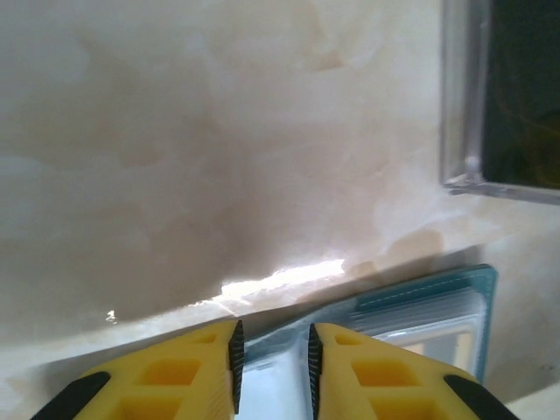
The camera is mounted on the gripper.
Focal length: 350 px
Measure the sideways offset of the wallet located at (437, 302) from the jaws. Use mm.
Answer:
right: 56mm
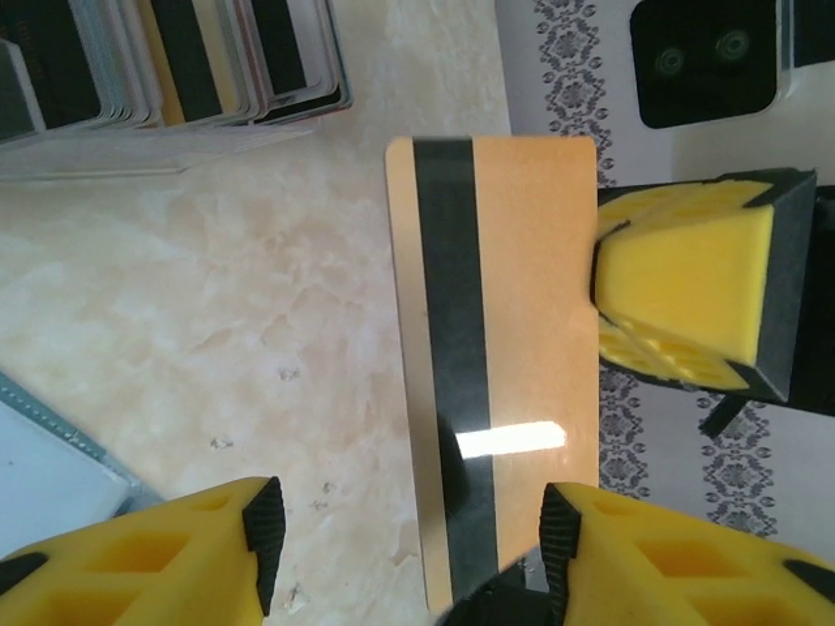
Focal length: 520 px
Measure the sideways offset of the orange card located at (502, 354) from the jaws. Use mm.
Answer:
right: 17mm
